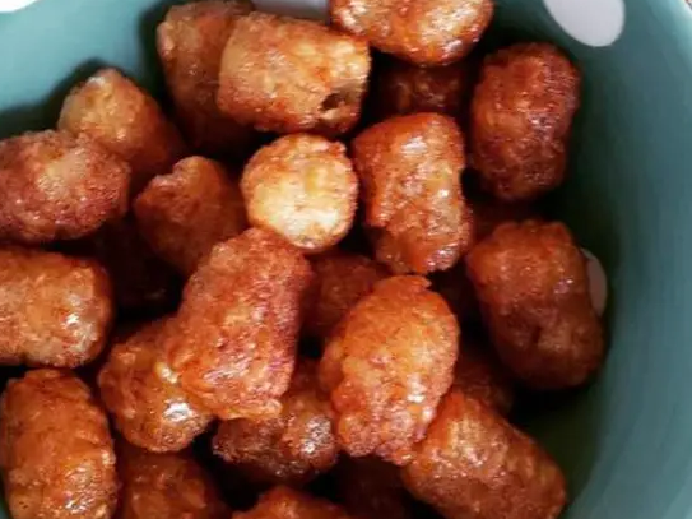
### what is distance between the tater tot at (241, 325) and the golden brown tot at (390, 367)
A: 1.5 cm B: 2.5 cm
B

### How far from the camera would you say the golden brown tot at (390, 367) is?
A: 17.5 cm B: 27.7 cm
B

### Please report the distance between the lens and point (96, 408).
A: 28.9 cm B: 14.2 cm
A

